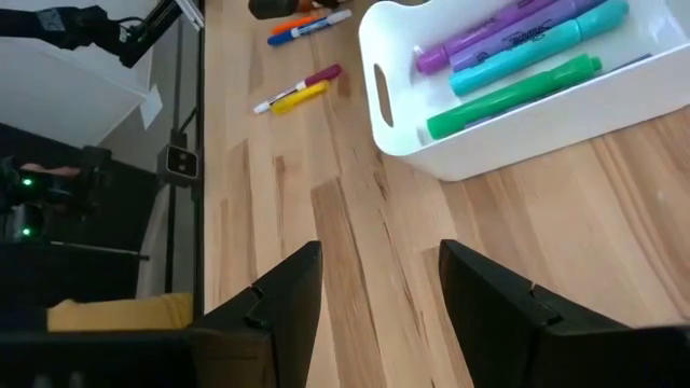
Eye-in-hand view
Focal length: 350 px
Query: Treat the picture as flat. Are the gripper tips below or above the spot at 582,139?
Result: below
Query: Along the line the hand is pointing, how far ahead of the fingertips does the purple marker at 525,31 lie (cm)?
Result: 18.9cm
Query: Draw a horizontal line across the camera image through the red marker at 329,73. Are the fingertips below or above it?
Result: below
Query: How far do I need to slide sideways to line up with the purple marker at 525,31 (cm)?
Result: right by 11.9cm
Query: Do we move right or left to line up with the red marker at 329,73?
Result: left
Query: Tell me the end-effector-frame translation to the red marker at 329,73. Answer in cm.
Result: left by 3.6cm, up by 4.4cm and forward by 31.4cm
